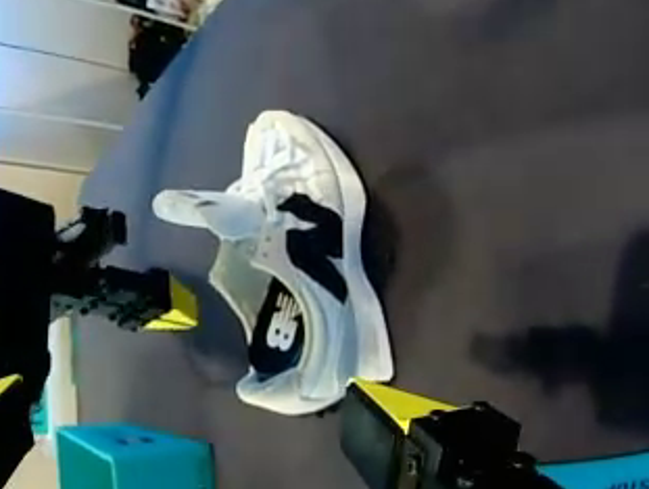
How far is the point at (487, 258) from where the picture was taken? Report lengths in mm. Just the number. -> 315
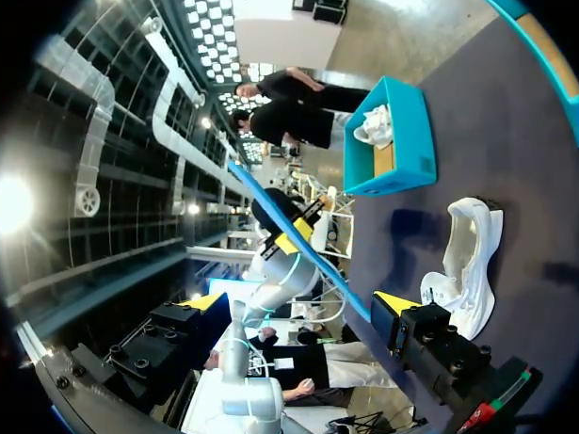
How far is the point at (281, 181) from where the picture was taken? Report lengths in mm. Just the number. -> 7101
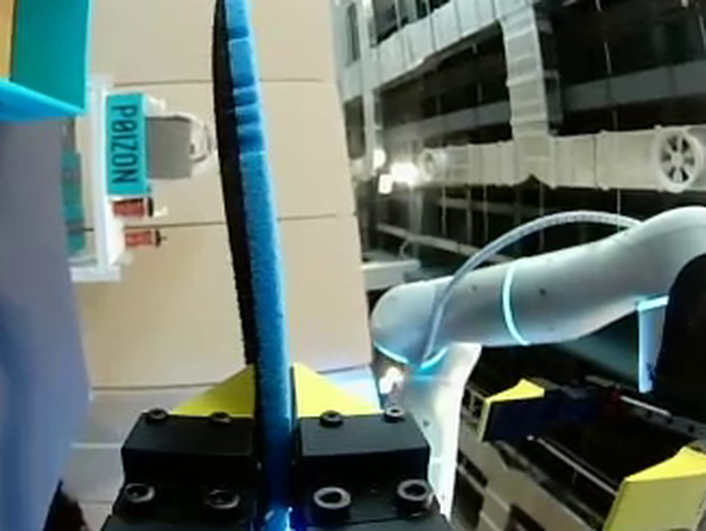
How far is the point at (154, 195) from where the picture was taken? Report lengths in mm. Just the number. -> 2007
